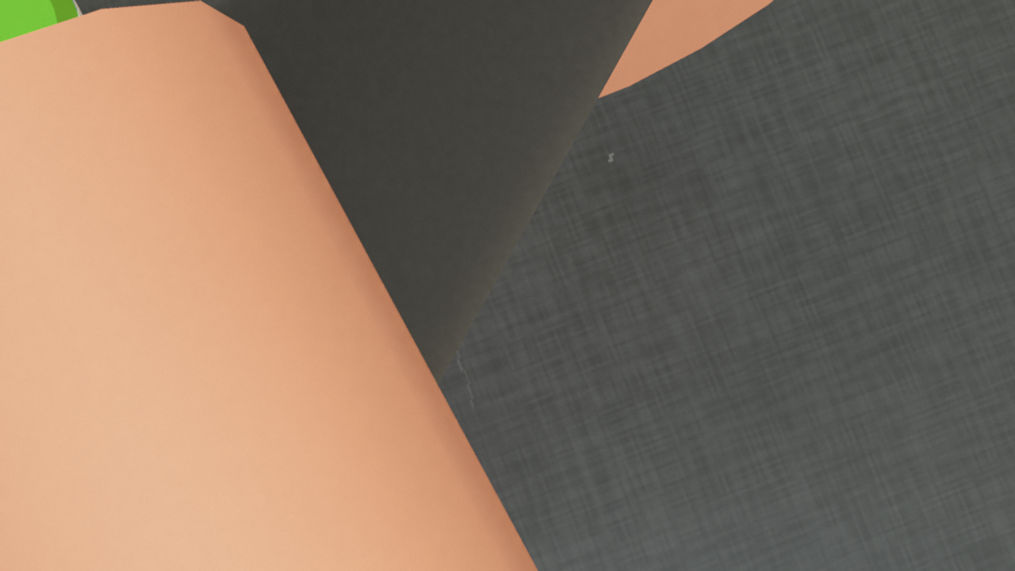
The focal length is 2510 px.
Measured from the camera, the closer of the spot at <415, 396> and the spot at <566, 124> is the spot at <415, 396>.
Measured from the camera, the closer of the spot at <424, 381> and the spot at <4, 14> is the spot at <424, 381>.
Measured from the camera, the closer of the spot at <452, 440> and the spot at <411, 64> is the spot at <452, 440>.
